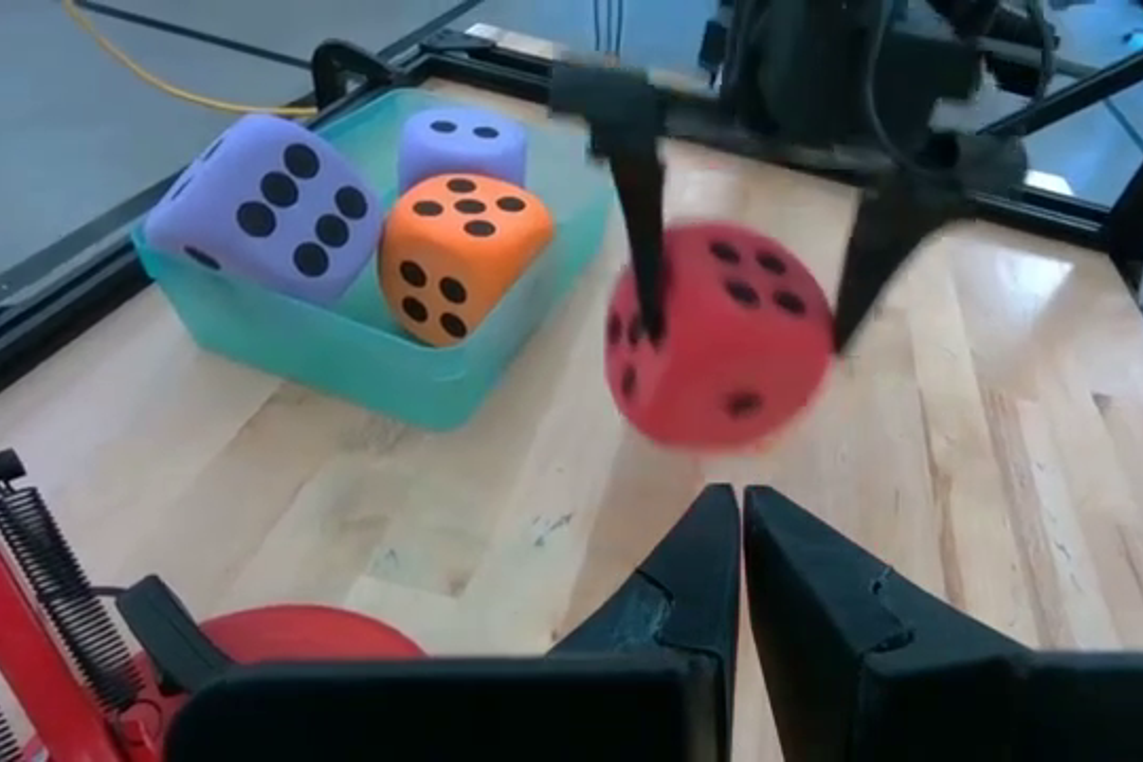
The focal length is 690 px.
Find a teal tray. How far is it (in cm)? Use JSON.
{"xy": [335, 348], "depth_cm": 34.0}
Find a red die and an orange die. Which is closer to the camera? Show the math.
Red die: at (710, 388), depth ≈ 27.9 cm
Orange die: at (466, 225), depth ≈ 36.7 cm
Comparison: 27.9 < 36.7
Answer: red die
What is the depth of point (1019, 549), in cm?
38.5
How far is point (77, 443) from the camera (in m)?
0.32
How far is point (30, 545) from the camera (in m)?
0.16
